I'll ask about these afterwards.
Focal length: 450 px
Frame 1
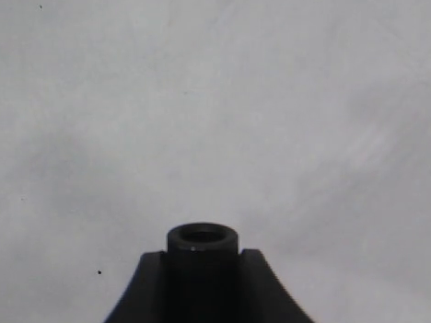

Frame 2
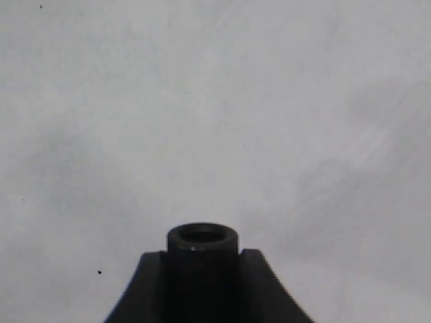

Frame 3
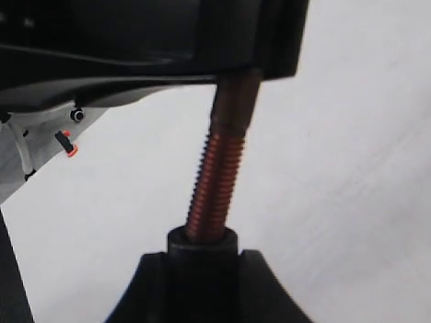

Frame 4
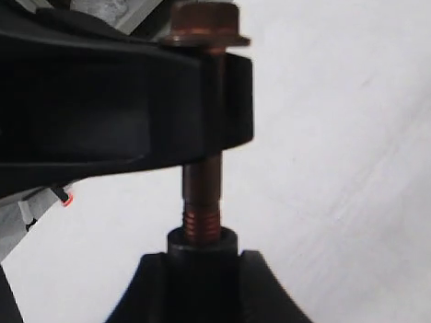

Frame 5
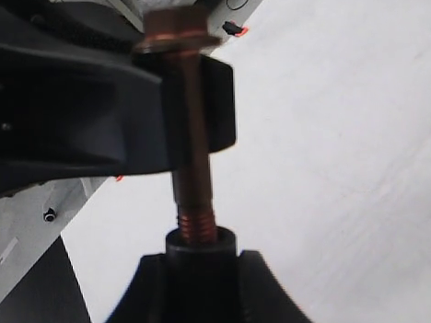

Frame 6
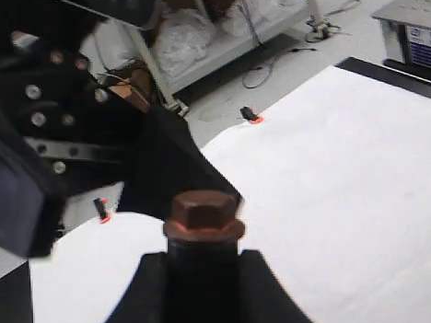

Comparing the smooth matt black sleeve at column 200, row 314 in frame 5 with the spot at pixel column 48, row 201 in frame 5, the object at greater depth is the spot at pixel column 48, row 201 in frame 5.
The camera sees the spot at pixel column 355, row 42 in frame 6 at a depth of 229.8 centimeters.
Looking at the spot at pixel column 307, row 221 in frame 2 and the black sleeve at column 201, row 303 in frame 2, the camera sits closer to the black sleeve at column 201, row 303 in frame 2.
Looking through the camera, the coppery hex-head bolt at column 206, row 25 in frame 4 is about 9.1 centimeters away.
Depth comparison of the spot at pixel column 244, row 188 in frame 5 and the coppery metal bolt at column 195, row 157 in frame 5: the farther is the spot at pixel column 244, row 188 in frame 5.
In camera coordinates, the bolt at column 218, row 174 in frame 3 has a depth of 10.1 centimeters.
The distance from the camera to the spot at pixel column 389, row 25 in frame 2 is 29.4 centimeters.
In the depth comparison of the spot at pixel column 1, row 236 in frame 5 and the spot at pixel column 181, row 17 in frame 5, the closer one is the spot at pixel column 181, row 17 in frame 5.
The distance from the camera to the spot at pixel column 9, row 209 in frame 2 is 27.8 centimeters.
